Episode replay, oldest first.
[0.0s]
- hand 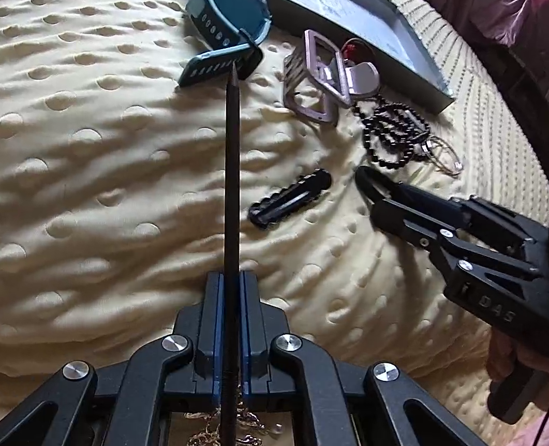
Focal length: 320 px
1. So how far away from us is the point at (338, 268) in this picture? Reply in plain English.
Depth: 5.8 in.
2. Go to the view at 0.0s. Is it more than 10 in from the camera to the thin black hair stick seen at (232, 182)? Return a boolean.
False
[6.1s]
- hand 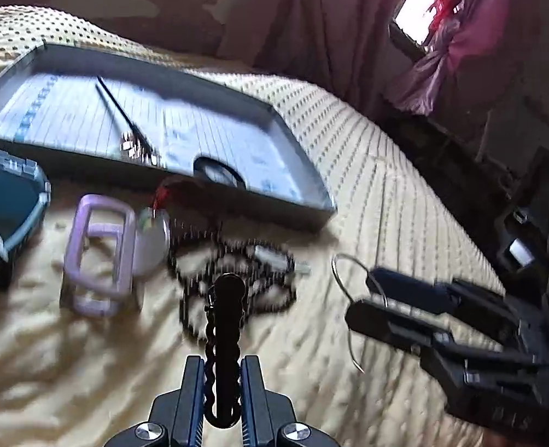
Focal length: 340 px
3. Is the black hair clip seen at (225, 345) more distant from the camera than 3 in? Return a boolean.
True
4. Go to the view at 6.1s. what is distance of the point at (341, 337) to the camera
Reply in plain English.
It's about 8.8 in away.
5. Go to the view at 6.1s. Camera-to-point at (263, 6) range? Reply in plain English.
39.0 in.
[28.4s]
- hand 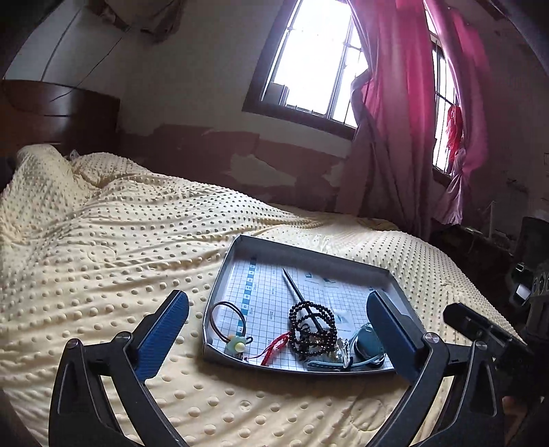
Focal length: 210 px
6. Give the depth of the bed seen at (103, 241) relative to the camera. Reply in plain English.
10.3 in, roughly.
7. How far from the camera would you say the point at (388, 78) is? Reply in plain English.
34.0 in from the camera.
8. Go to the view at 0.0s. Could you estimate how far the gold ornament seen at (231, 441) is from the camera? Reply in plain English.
The camera is 4.1 in from the gold ornament seen at (231, 441).
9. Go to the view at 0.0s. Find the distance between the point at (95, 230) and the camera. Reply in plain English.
It's 3.8 in away.
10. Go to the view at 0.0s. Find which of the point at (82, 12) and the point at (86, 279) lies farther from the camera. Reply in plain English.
That would be the point at (82, 12).
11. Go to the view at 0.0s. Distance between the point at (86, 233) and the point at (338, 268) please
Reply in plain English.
They're about 4.3 in apart.
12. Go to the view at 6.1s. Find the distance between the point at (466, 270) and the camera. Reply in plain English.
The depth is 17.3 in.
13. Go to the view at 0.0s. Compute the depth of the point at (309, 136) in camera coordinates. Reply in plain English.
It's roughly 7.1 in from the lens.
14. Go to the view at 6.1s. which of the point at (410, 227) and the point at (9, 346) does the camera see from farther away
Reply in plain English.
Probably the point at (410, 227).
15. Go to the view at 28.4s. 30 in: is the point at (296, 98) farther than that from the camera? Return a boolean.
True
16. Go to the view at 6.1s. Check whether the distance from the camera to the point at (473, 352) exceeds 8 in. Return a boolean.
False
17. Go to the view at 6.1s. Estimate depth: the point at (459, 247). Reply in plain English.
19.1 in, roughly.
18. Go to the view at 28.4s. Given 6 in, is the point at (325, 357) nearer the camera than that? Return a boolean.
False
